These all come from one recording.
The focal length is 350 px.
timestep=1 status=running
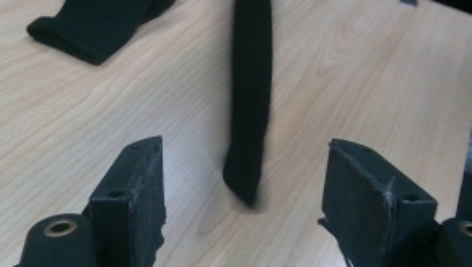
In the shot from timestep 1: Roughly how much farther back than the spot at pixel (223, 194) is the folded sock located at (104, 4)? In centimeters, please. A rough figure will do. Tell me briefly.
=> 9 centimetres.
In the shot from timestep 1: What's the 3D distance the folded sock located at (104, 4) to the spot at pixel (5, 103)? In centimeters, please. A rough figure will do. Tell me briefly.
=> Best guess: 13 centimetres.
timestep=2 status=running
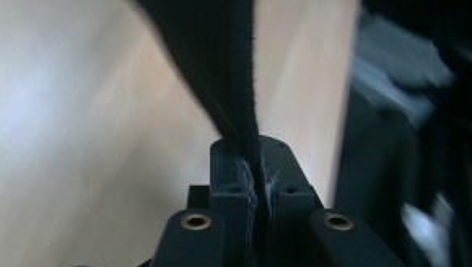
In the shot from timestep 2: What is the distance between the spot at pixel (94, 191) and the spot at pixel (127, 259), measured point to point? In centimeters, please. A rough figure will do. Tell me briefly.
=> approx 4 centimetres
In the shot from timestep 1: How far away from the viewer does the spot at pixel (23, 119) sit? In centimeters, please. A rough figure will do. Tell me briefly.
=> I'd say 23 centimetres.
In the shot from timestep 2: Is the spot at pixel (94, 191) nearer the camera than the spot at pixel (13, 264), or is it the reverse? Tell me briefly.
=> The spot at pixel (13, 264) is closer.
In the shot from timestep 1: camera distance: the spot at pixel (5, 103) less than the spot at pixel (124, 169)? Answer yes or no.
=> no
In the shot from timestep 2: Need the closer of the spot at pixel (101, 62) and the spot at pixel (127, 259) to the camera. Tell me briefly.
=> I'd say the spot at pixel (127, 259).
